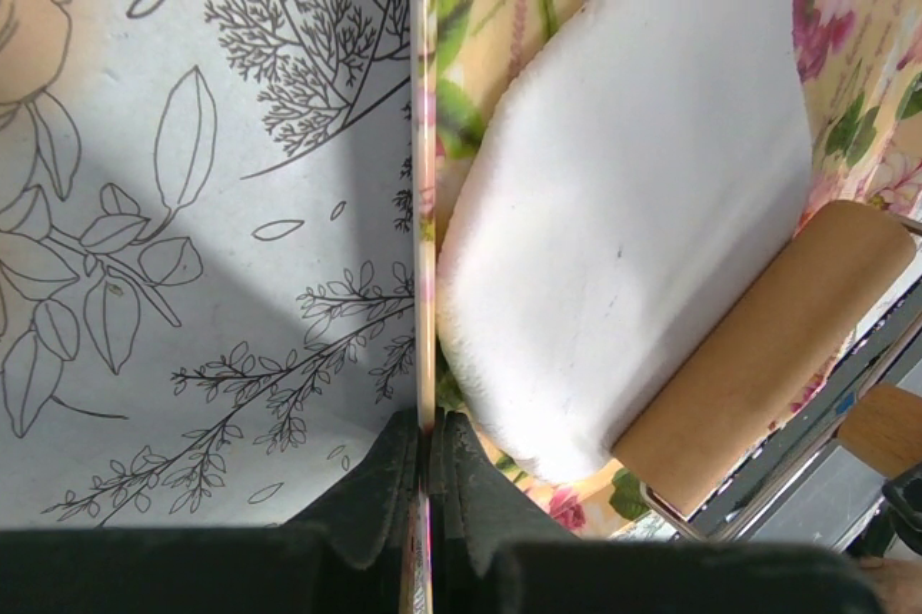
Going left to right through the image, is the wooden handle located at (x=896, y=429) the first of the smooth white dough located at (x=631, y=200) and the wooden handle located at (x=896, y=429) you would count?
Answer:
no
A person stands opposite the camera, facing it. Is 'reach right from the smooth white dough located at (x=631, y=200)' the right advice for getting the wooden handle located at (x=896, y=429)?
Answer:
no
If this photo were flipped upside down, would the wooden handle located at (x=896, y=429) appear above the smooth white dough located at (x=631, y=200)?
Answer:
yes
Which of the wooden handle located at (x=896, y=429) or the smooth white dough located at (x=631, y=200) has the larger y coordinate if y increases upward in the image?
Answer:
the smooth white dough
